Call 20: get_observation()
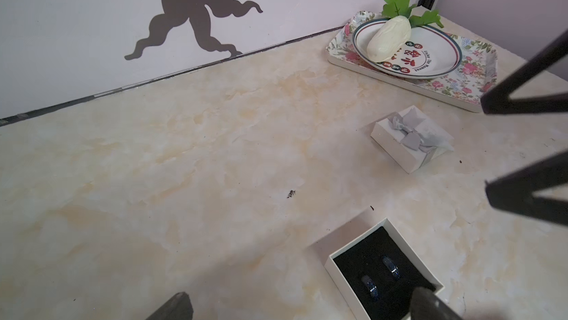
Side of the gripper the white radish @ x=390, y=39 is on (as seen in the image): right
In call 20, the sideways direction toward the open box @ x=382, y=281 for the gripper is right.
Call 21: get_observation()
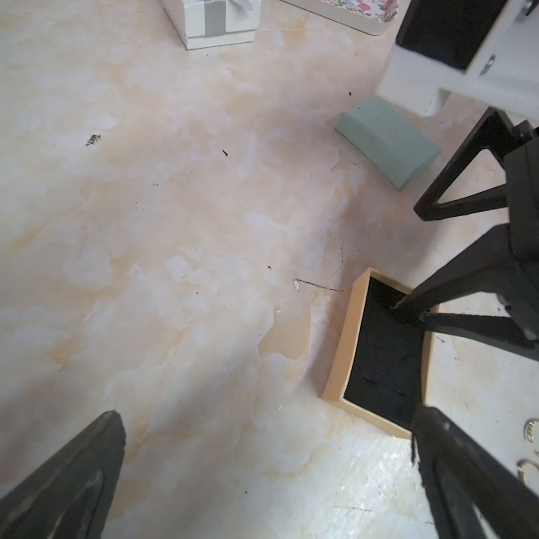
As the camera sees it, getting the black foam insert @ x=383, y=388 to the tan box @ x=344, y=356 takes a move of 1.7 cm left, 1.2 cm up and 1.3 cm forward.
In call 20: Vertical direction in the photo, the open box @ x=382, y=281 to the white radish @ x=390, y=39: up.
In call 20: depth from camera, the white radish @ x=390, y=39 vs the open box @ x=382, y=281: farther
